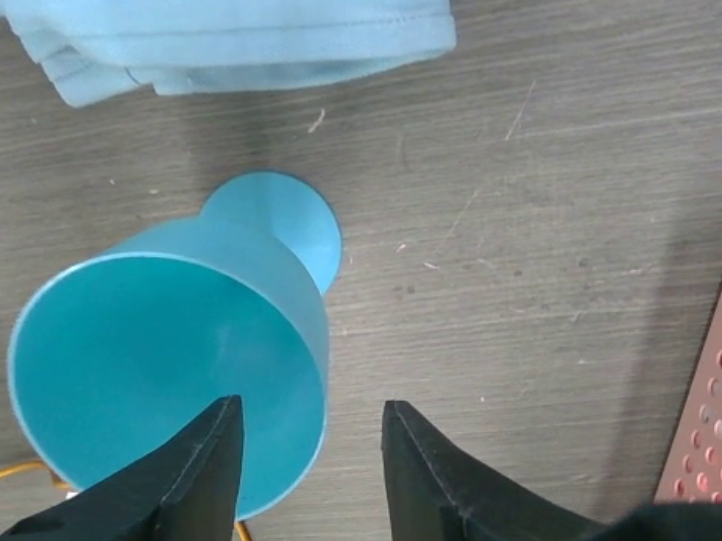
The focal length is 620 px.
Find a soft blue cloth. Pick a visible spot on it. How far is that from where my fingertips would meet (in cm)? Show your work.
Where the fingertips would meet: at (310, 412), depth ≈ 14.9 cm
Soft blue cloth: at (111, 27), depth ≈ 23.3 cm
Ahead = object depth - fingertip depth = 23.3 - 14.9 = 8.4 cm
Right of the fingertips ≈ -7.7 cm
Down from the fingertips ≈ -13.7 cm
Distance = sqrt(ahead^2 + right^2 + down^2) = sqrt(8.4^2 + (-7.7)^2 + (-13.7)^2) = 17.8 cm
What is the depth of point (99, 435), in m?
0.180
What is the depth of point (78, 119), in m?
0.296
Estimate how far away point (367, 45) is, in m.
0.234
